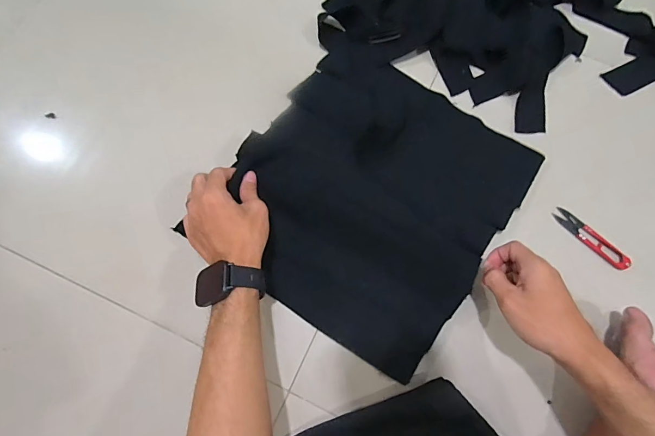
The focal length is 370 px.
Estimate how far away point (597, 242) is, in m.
0.474
